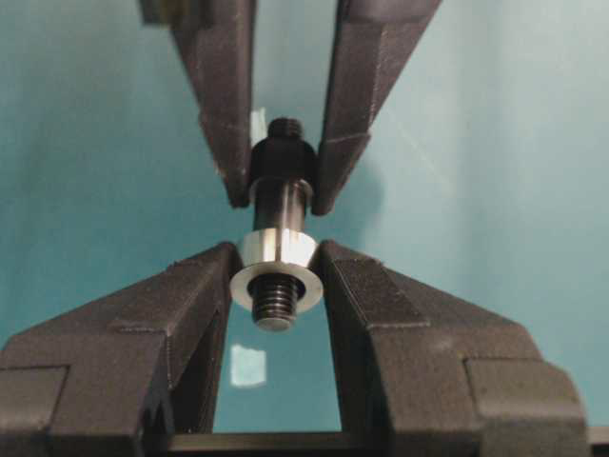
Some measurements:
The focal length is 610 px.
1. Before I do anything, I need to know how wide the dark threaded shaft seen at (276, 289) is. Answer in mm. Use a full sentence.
A gripper closing on the dark threaded shaft seen at (276, 289) needs an opening of about 10 mm.
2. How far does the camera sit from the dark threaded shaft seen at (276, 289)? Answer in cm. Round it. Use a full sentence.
From the lens, the dark threaded shaft seen at (276, 289) is about 14 cm away.
